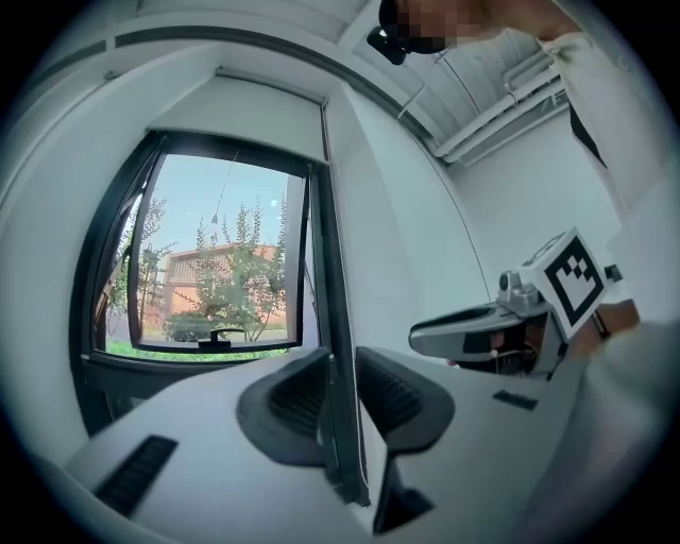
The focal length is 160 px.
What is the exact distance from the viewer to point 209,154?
445 mm

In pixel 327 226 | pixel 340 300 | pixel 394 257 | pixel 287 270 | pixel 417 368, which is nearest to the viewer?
pixel 417 368

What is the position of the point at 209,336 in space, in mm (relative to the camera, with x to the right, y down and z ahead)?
(-469, 236, 456)

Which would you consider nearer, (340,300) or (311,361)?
(311,361)

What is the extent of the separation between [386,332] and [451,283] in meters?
0.238

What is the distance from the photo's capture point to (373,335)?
0.378 meters

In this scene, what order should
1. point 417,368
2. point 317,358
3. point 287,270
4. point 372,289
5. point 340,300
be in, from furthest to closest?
point 287,270 → point 340,300 → point 372,289 → point 317,358 → point 417,368

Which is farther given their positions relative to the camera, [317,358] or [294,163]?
[294,163]

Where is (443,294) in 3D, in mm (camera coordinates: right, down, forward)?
(253, 60, 353)

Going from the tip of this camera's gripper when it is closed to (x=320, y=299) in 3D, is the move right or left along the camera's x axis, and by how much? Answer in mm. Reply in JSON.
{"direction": "left", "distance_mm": 69}

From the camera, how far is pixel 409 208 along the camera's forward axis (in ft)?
1.277

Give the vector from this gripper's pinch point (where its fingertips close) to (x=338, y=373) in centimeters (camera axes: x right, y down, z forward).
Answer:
(-1.5, 25.2, 31.6)

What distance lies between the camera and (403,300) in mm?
311

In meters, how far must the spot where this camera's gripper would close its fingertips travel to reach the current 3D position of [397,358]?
0.036

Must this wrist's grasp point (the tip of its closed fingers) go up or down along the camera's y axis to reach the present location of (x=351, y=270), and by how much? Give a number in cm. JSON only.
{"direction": "up", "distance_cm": 5.4}

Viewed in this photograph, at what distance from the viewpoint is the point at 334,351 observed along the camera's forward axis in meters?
0.449

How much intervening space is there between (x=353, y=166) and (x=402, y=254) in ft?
1.239

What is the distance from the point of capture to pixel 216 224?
19.73 inches

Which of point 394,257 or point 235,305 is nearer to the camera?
point 394,257

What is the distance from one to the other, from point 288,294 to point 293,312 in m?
0.078

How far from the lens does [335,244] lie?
516mm

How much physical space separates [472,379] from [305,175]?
791mm

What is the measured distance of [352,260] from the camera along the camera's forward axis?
18.74 inches

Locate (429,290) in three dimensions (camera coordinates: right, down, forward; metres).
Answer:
(0.192, 0.043, 0.319)

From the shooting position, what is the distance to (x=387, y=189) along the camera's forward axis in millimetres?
361

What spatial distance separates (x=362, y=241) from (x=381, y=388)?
390mm
